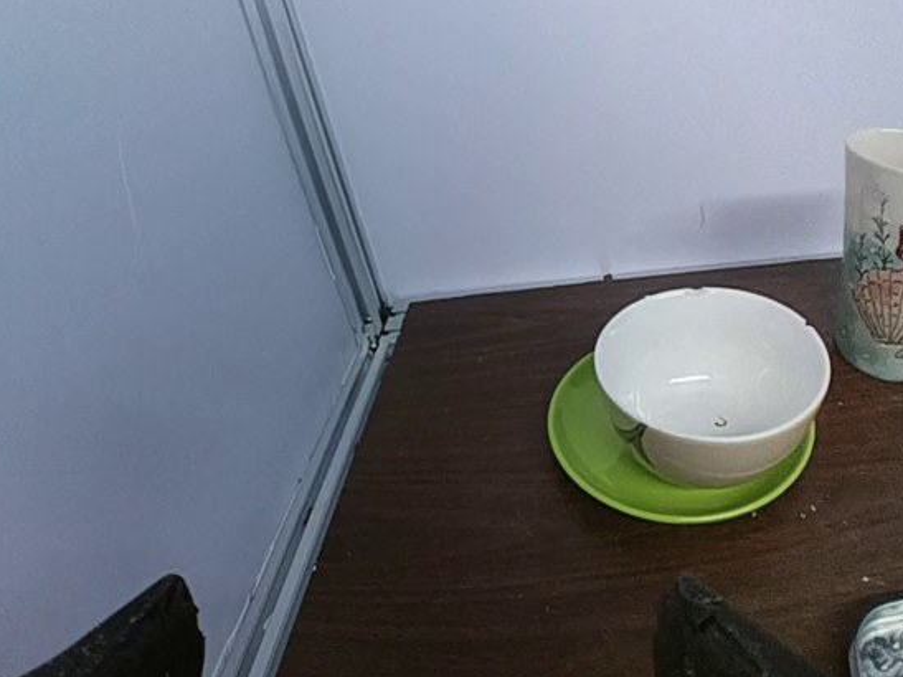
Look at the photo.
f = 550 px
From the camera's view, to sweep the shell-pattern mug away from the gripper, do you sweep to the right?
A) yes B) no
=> A
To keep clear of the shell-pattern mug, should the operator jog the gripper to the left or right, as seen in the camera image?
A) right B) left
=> B
